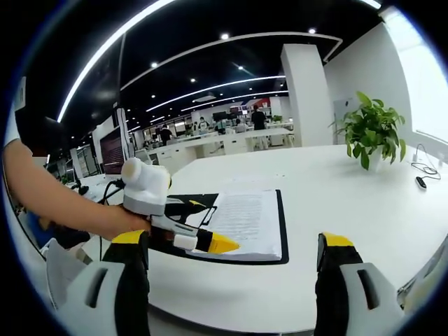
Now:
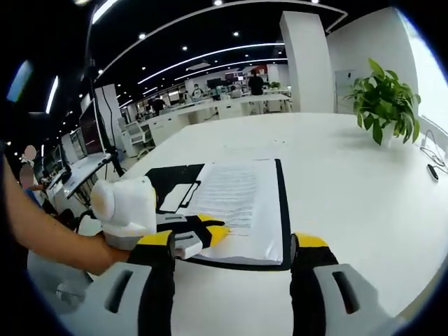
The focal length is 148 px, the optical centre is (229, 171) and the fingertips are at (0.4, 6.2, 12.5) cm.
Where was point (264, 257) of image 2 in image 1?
[269, 252]
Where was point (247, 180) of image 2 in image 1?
[254, 205]
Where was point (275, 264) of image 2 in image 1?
[276, 260]
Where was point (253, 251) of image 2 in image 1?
[260, 251]
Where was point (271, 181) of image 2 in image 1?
[273, 206]
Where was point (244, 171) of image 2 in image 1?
[251, 198]
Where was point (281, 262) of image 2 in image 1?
[280, 258]
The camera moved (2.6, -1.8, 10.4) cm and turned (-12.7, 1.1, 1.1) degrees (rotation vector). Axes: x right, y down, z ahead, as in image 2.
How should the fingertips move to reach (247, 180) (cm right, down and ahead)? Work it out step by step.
Same point in image 1: (254, 205)
Lens distortion: small
With the camera's turn undone = (254, 205) rotated by (12.7, -1.1, -1.1) degrees = (251, 171)
Parallax in y = 171 - 180 = -9 px, too small to triangulate
Depth ≈ 34.4 cm
Right of the camera ≈ 4.1 cm
Down from the camera ≈ 1.9 cm
Offset = (right, down, depth) - fingertips = (4.1, 1.9, 34.4) - (0.4, 6.2, 12.5) = (3.7, -4.3, 21.9) cm
Between the fingers? no
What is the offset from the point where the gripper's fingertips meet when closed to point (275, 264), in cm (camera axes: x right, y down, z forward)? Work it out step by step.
Same point in image 1: (276, 260)
Lens distortion: significant, but it mostly cancels in the depth
With the camera's turn undone = (276, 260) rotated by (12.7, -1.1, -1.1) degrees = (270, 219)
Parallax in y = 219 - 264 = -45 px
Pixels from centre = 219 - 171 = 48 px
Depth = (focal length × move down - pixels from centre × move ahead) / parallax = (148 × (-1.8) - 48 × 10.4) / (-45) = (-266.4 - 499.2) / (-45) = -765.6 / (-45) = 17.0 cm
Right of the camera ≈ 6.3 cm
Down from the camera ≈ 13.0 cm
Offset = (right, down, depth) - fingertips = (6.3, 13.0, 17.0) - (0.4, 6.2, 12.5) = (5.9, 6.8, 4.5) cm
Between the fingers? no
